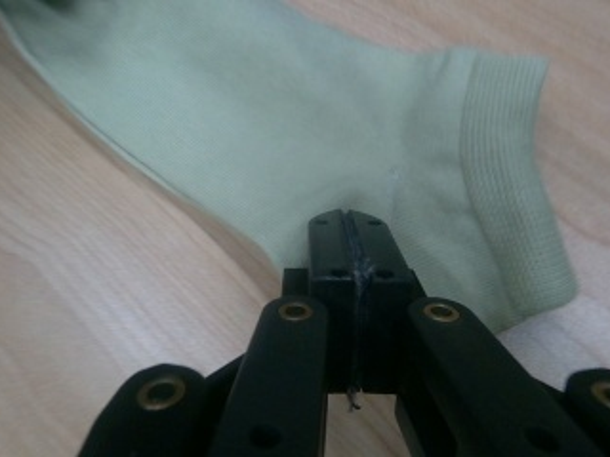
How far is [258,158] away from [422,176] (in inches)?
1.94

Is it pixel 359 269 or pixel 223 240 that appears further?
pixel 223 240

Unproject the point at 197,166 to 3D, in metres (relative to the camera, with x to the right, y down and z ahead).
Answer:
(-0.034, -0.020, 0.130)

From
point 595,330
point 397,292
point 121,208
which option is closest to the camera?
point 397,292

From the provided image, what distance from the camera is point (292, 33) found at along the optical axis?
5.37 inches

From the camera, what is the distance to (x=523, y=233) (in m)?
0.09

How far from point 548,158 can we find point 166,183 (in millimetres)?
117

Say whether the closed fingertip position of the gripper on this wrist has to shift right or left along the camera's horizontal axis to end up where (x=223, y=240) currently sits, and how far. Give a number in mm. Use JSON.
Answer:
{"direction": "left", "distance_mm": 33}

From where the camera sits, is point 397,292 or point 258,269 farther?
point 258,269

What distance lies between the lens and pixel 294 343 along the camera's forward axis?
0.06 m

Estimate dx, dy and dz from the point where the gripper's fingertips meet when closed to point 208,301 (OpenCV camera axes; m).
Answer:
(-0.036, 0.015, 0.009)

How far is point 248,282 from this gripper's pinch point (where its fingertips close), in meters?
0.03

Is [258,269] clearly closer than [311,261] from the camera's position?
No

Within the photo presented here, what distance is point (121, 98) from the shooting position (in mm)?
139

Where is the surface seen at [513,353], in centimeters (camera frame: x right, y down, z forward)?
(5.3, 3.2, 10.5)

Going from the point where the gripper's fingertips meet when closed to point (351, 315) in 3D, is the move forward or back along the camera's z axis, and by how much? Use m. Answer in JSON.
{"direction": "back", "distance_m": 0.036}

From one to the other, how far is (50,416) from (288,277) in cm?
8.6

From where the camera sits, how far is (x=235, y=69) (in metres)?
0.14

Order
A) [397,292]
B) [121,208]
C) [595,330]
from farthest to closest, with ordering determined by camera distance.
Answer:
[121,208], [595,330], [397,292]

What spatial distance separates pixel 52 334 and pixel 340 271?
9.6 cm

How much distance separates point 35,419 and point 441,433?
0.370 ft

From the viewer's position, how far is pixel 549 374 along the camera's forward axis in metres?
0.11

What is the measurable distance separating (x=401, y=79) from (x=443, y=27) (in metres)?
0.04

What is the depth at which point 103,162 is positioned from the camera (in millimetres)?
137

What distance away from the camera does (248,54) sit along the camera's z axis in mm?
135

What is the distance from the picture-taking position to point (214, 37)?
0.451 ft

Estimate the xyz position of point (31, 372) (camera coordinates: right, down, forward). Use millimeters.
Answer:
(-80, 42, 120)
